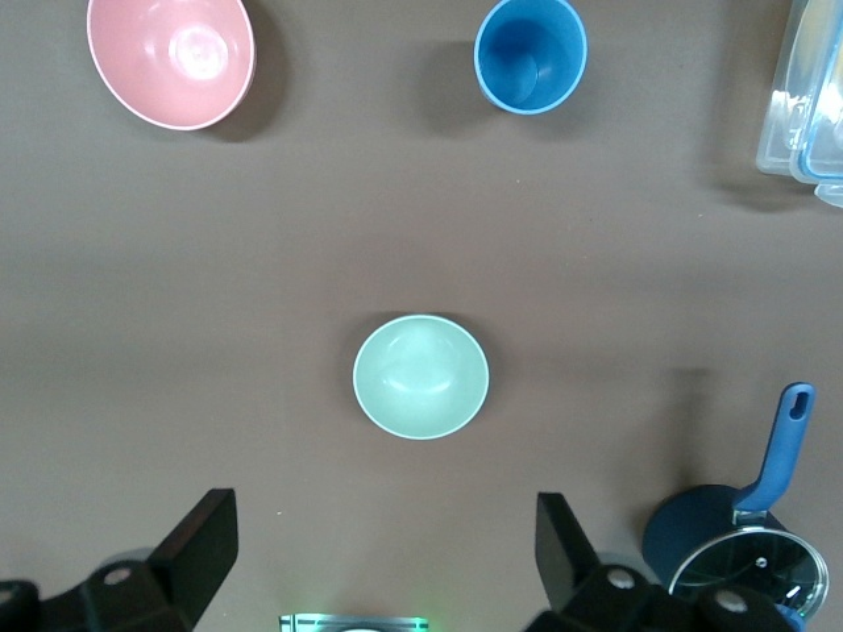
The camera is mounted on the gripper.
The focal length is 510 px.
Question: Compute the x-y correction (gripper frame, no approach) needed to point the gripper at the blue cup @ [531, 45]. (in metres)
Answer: right: 0.110, up: 0.269

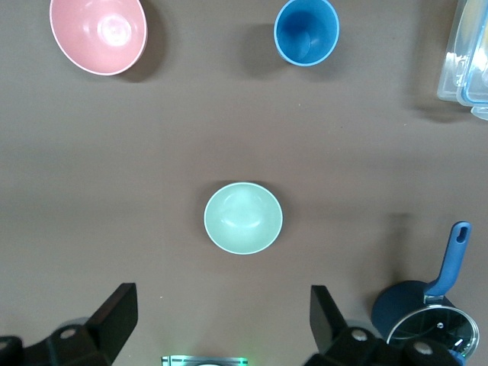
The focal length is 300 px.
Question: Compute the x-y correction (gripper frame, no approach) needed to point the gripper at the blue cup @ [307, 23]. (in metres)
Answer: right: 0.108, up: 0.270

